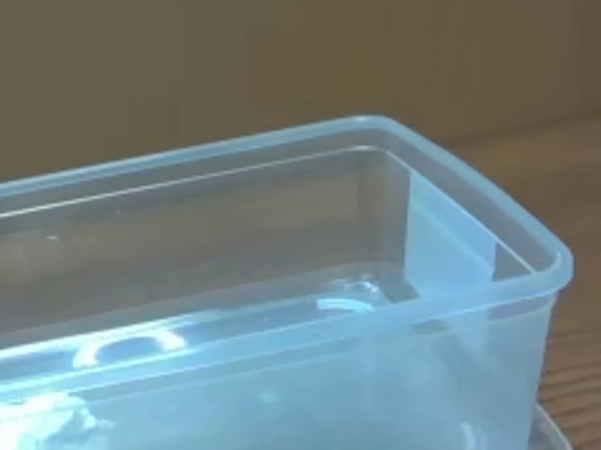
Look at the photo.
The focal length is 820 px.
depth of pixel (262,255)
47.3 cm.
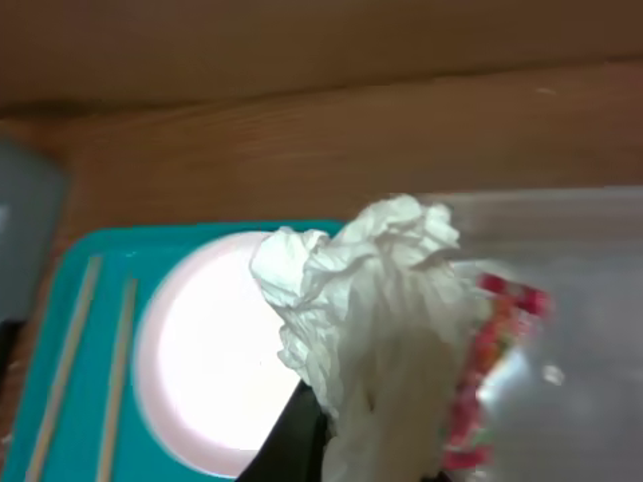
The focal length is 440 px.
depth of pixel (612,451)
26.9 cm.
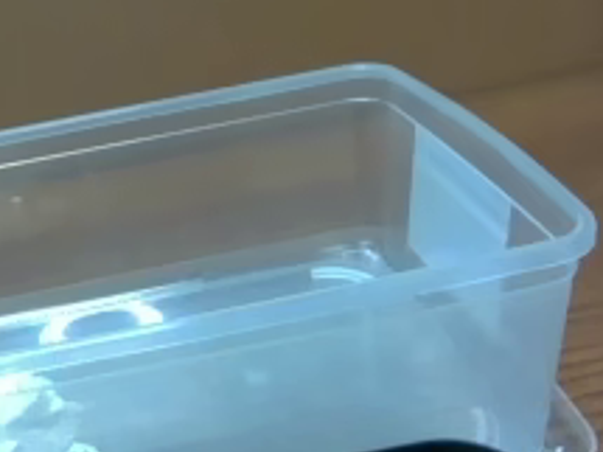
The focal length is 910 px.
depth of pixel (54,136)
42.0 cm.
